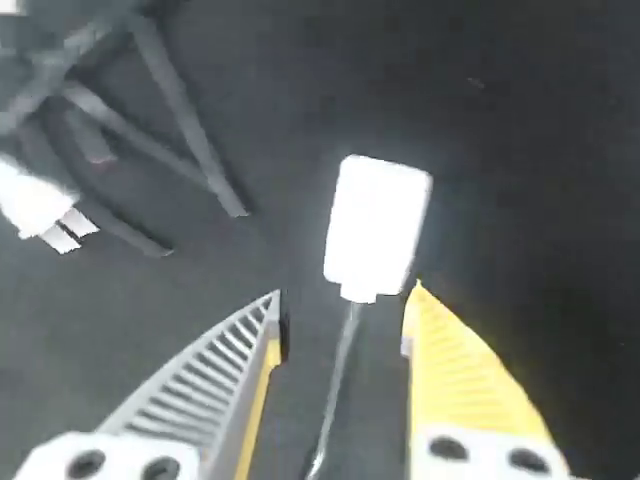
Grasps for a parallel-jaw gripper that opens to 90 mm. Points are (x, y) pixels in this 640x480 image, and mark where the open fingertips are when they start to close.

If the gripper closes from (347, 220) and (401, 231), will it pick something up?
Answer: No

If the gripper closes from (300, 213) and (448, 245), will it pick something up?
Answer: Yes

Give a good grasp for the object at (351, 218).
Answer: [[311, 213], [438, 238]]

